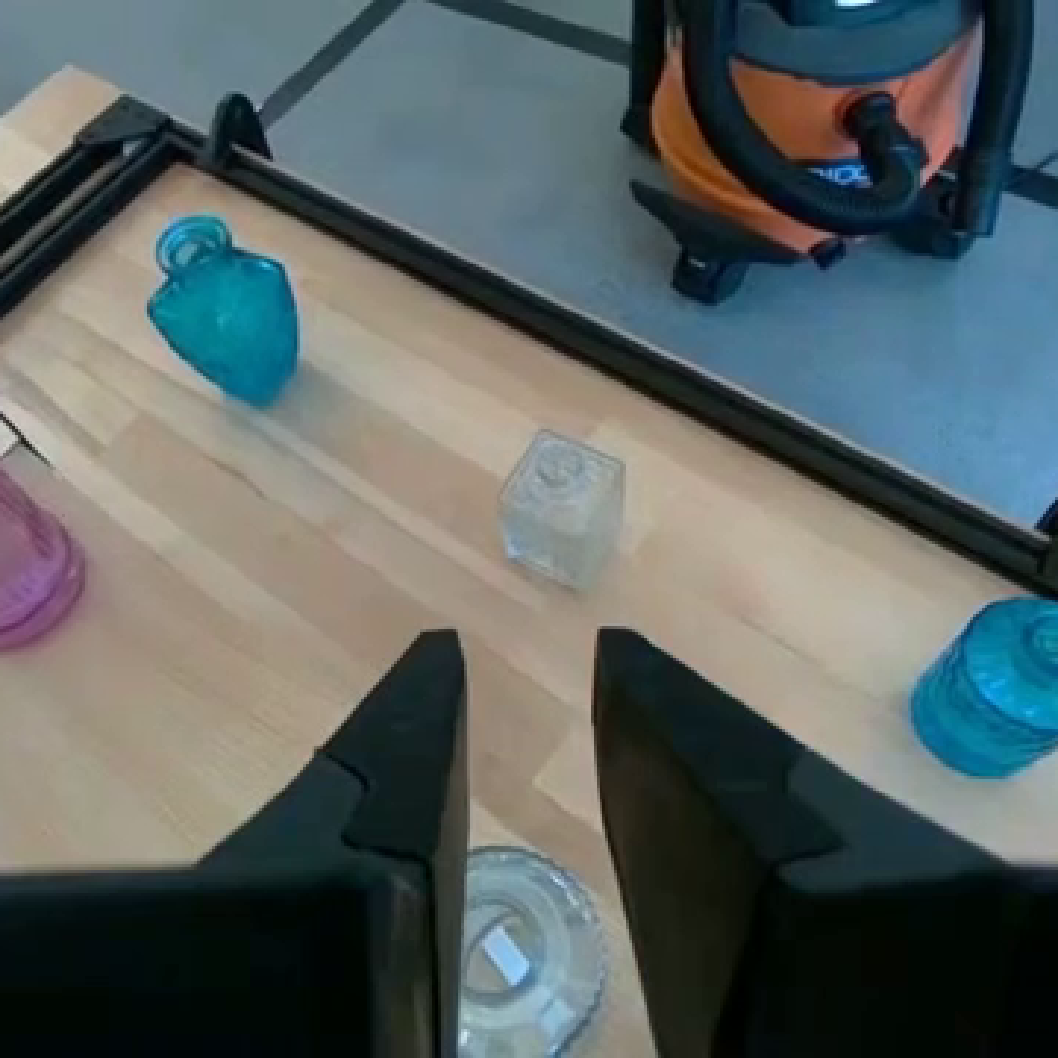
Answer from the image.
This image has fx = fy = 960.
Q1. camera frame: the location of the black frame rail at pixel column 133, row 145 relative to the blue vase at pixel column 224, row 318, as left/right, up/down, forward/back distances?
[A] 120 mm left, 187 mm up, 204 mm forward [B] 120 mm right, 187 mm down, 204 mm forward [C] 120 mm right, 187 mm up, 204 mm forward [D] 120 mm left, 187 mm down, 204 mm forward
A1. A

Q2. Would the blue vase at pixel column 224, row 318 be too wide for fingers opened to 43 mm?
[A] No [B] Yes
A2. B

